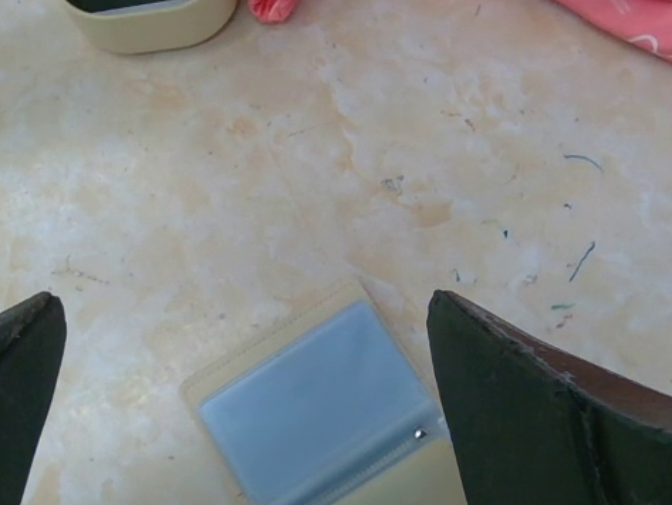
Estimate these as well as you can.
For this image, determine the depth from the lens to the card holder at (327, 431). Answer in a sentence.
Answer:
It's 11.4 in away.
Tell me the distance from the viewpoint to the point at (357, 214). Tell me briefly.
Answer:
About 12.8 in.
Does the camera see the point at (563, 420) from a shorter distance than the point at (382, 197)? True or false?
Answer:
True
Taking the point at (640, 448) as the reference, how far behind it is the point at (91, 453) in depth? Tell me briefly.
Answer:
Around 8.6 in, I think.
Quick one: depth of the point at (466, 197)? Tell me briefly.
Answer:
About 13.0 in.
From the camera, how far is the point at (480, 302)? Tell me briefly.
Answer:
About 12.5 in.
